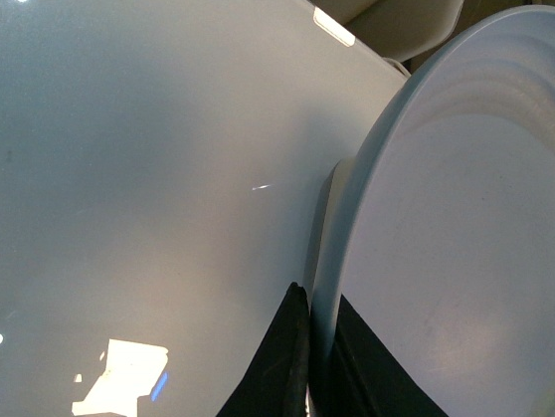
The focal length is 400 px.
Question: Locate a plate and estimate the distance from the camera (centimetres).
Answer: x=475, y=256, 14.5 cm

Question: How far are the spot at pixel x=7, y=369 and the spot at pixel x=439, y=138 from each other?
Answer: roughly 35.4 cm

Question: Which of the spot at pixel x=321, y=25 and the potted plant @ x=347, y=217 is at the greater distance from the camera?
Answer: potted plant not found

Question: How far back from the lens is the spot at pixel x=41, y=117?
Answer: roughly 34.6 cm

